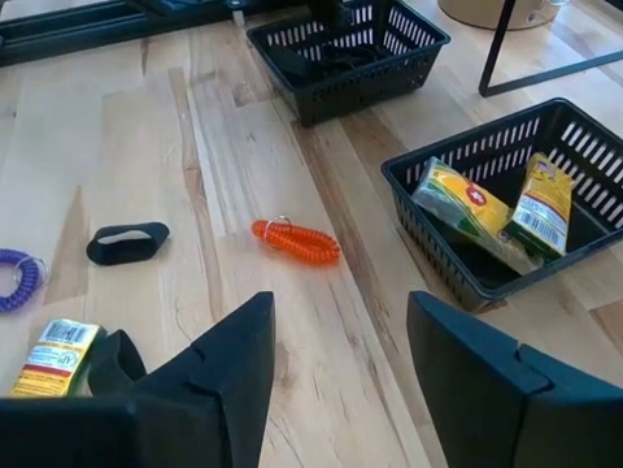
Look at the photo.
A string stretched from the purple coil at (5, 276) to the orange coil at (295, 241) would measure 22cm.
The camera sees the purple coil at (5, 276) at a depth of 31cm.
Along the camera's viewing axis, the orange coil at (295, 241) is 30cm out.
Comparing the yellow box at (56, 354) with the spot at pixel (160, 297), the object at greater depth is the spot at pixel (160, 297).
Between the spot at pixel (146, 42) and the spot at pixel (138, 96), the more distant from the lens is the spot at pixel (146, 42).
The range from the camera to the spot at pixel (614, 291) is 27cm.
